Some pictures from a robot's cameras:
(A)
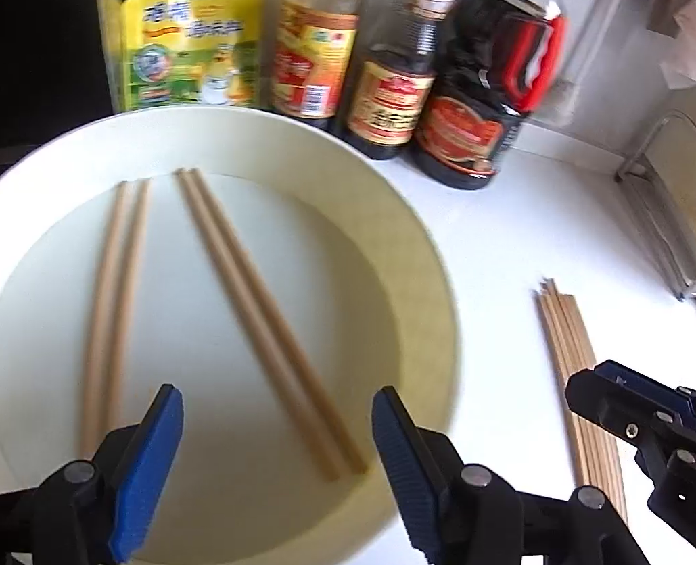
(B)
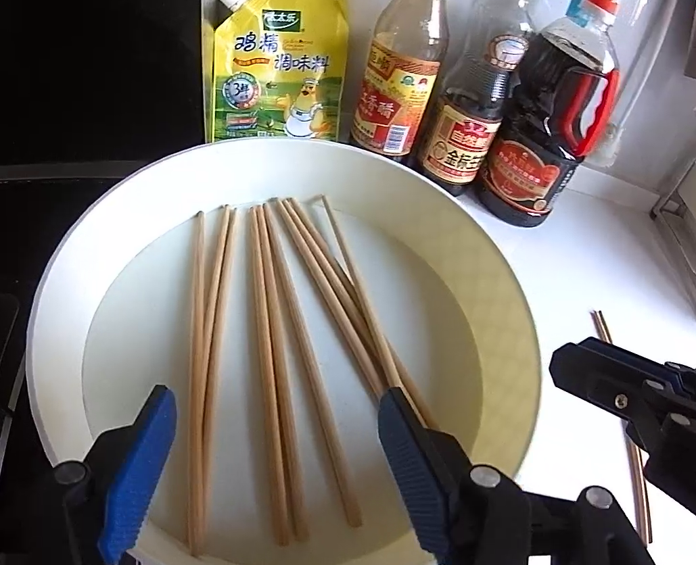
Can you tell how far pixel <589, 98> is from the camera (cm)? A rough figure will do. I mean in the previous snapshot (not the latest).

43

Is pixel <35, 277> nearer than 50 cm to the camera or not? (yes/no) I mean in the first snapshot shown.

yes

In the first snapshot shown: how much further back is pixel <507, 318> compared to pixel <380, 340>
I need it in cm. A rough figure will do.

7

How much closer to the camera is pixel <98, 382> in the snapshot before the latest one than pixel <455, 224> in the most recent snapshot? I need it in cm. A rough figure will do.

10

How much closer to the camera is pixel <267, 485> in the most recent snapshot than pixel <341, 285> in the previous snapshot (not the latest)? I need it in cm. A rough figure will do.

7

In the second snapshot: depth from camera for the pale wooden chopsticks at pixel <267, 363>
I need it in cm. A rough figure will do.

23

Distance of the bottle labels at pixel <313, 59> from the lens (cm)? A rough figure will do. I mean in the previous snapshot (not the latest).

29

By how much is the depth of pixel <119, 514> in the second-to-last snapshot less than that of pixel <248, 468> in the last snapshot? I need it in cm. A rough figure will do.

14

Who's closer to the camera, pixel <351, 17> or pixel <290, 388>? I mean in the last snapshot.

pixel <290, 388>

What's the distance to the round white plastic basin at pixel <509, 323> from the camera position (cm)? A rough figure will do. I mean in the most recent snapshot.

25

